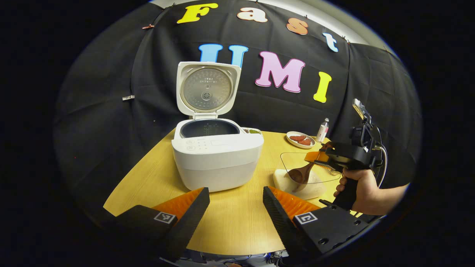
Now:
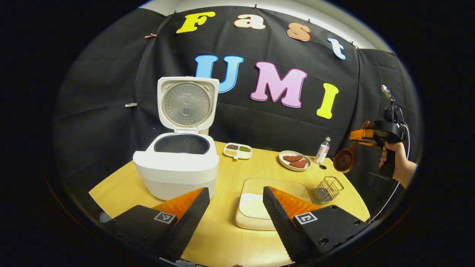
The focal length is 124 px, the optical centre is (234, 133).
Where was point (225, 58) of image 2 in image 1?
[230, 47]
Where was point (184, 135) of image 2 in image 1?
[205, 121]
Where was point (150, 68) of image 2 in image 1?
[148, 59]
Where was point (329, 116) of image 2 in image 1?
[324, 101]
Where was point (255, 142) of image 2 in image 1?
[261, 125]
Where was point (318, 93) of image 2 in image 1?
[314, 80]
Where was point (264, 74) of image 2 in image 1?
[267, 63]
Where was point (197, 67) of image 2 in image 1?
[201, 55]
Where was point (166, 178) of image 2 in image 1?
[220, 160]
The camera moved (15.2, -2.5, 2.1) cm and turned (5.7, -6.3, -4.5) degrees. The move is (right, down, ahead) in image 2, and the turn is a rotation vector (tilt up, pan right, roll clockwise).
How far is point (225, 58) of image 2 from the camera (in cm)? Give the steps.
In image 1: (230, 47)
Lens distortion: too large to triangulate
Depth by eye: about 68.3 cm
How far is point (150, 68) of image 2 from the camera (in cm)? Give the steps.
In image 1: (148, 59)
Lens distortion: too large to triangulate
Depth by eye: about 68.6 cm
